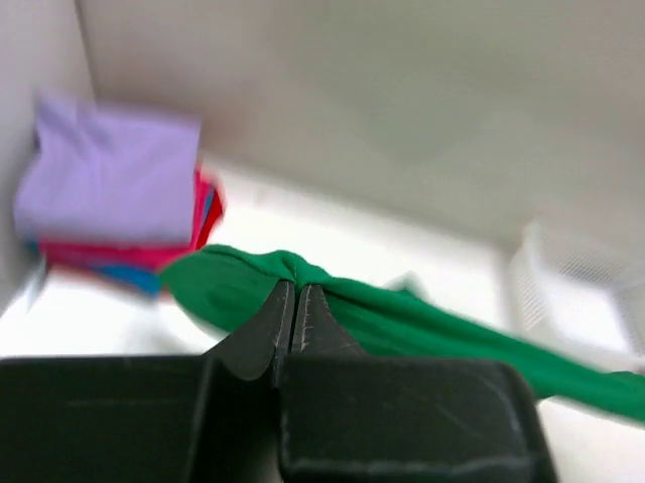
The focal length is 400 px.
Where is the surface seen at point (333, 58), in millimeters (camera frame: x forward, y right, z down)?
(591, 27, -280)

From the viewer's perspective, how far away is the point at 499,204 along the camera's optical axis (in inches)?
31.24

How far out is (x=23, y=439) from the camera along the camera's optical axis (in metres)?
0.030

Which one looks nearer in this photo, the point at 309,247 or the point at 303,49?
the point at 303,49

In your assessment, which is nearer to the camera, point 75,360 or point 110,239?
point 75,360

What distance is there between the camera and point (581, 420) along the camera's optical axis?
2.342 feet

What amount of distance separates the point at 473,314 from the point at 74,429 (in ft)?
2.692

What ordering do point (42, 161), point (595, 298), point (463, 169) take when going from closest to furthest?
point (42, 161)
point (463, 169)
point (595, 298)

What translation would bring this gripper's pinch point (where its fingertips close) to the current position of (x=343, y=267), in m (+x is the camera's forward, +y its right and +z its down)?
(0.593, 0.058, 0.024)

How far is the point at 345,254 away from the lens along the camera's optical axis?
76.1 centimetres

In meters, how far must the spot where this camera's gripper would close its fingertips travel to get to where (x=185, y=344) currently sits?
0.489

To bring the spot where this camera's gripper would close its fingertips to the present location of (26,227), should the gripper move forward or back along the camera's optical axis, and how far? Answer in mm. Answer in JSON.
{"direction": "forward", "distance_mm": 346}

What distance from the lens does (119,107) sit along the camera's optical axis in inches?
27.70

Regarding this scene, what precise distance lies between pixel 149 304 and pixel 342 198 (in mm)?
429

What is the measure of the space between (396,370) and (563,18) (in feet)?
2.122

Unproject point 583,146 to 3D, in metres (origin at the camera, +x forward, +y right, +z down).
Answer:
(0.655, 0.449, -0.166)

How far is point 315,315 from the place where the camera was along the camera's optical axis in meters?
0.105

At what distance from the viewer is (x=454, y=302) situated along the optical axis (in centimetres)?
77.5

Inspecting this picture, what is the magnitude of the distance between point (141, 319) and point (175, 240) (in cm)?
12.8

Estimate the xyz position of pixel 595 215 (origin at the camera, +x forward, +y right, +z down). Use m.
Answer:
(0.782, 0.560, -0.059)

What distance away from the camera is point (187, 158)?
62.6cm

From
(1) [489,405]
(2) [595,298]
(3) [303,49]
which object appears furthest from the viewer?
(2) [595,298]

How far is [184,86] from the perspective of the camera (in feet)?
2.161

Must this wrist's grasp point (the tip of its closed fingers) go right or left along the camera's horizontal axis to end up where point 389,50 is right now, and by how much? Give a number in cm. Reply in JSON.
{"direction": "right", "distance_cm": 11.4}

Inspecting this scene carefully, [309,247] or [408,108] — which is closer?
[408,108]

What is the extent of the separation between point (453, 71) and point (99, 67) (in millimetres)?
567

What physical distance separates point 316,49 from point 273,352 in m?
0.592
